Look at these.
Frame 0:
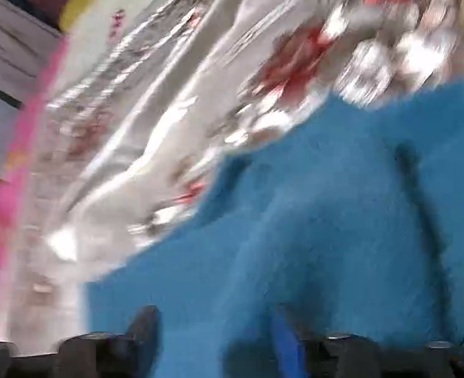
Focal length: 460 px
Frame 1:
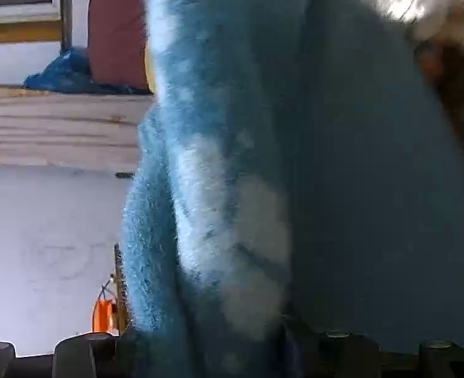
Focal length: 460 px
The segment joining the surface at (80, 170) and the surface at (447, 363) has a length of 102.2 inches.
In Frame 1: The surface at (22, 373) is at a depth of 3.0 inches.
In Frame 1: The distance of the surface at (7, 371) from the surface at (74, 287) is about 84.1 inches.
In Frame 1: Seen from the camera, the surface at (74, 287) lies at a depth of 80.5 inches.
